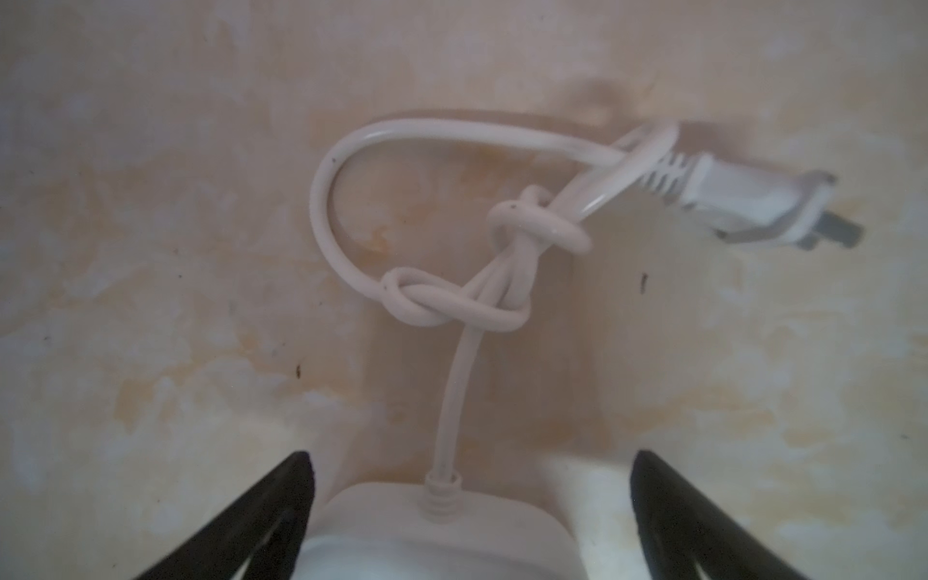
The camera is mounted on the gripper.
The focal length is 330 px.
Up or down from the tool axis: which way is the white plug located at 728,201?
up
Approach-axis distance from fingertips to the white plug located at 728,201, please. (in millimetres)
29 mm
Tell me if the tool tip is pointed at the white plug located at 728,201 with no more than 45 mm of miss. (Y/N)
N
